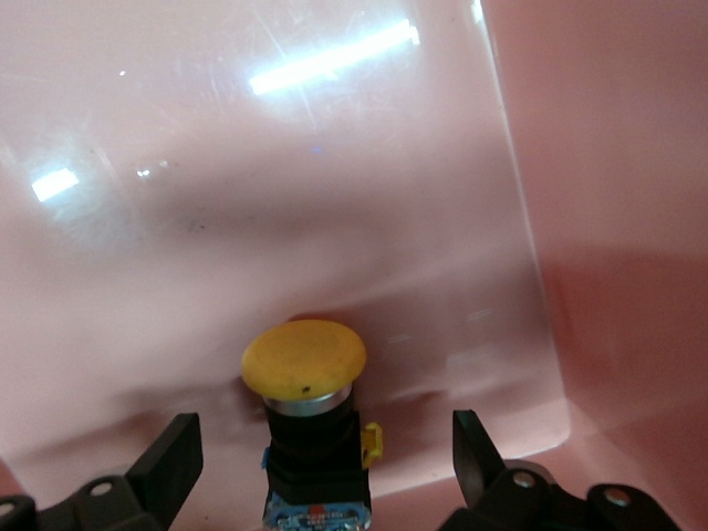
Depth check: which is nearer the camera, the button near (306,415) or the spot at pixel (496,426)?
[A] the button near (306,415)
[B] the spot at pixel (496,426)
[A]
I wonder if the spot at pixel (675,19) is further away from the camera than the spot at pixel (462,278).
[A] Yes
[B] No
[B]
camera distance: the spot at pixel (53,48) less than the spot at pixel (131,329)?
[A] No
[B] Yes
[B]
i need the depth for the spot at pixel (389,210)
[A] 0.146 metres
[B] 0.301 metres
[A]
